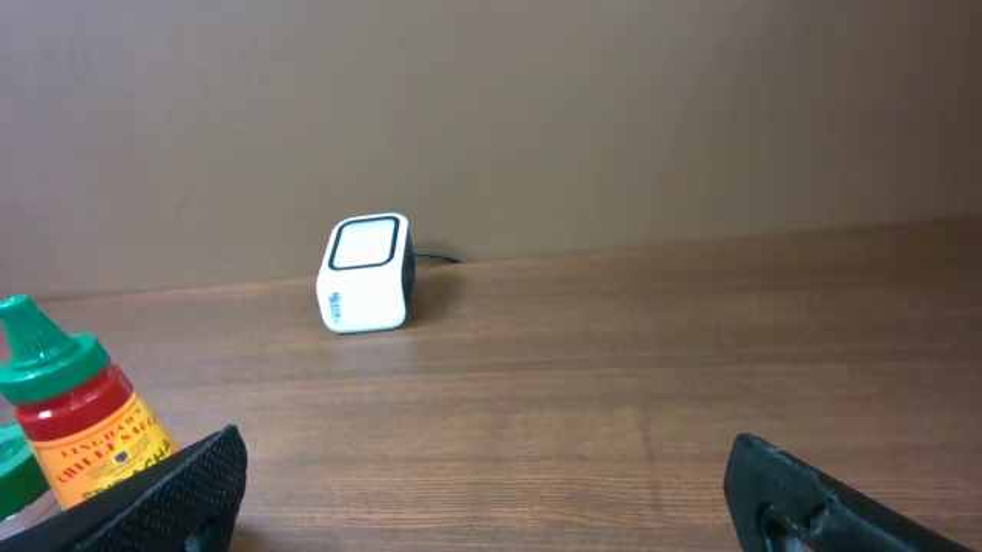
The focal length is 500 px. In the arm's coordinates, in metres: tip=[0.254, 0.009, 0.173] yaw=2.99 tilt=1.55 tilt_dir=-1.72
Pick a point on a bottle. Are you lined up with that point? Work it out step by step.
Bottle: pixel (94, 430)
Spot straight below the gripper: below the image
Error right in the image ≈ -0.196 m
Error up in the image ≈ 0.107 m
Image right, in the arm's axes = (cos(yaw), sin(yaw)) = (cos(2.99), sin(2.99)) = (-0.989, 0.151)
Image up, in the arm's axes = (-sin(yaw), cos(yaw)) = (-0.151, -0.989)
Move = error right · image right + error up · image up = -0.196 · (-0.989, 0.151) + 0.107 · (-0.151, -0.989) = (0.178, -0.135) m
Goal = tip + move = (0.254, 0.009) + (0.178, -0.135) = (0.432, -0.126) m
Length of the move = √(0.178² + (-0.135)²) = 0.223 m
Lined up (within 0.02 m)? 0.223 ≥ 0.02, so no
